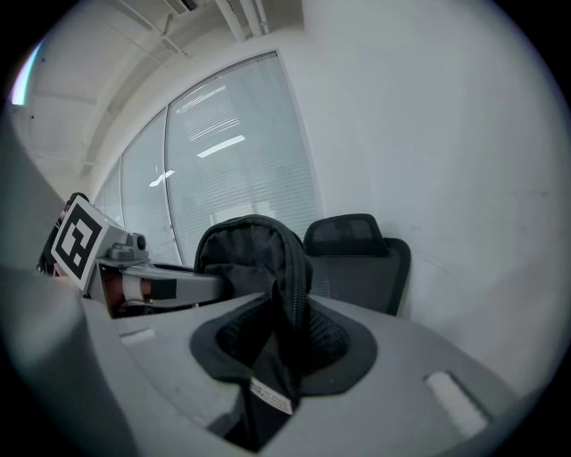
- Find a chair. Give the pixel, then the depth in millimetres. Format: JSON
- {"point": [357, 260], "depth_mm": 529}
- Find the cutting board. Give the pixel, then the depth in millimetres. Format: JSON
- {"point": null, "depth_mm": null}
